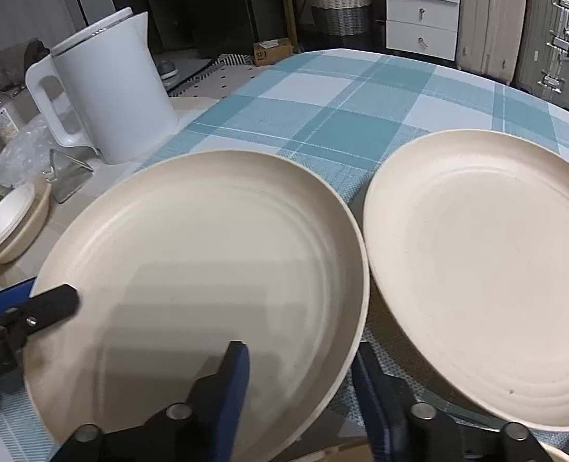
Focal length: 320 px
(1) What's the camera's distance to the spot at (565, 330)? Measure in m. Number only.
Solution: 0.119
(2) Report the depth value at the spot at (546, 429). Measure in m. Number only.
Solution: 0.082
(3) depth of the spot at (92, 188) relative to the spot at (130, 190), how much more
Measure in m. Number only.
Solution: 0.308
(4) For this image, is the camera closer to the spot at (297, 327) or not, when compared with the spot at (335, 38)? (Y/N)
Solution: Y
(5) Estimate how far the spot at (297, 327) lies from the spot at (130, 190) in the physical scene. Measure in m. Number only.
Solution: 0.163
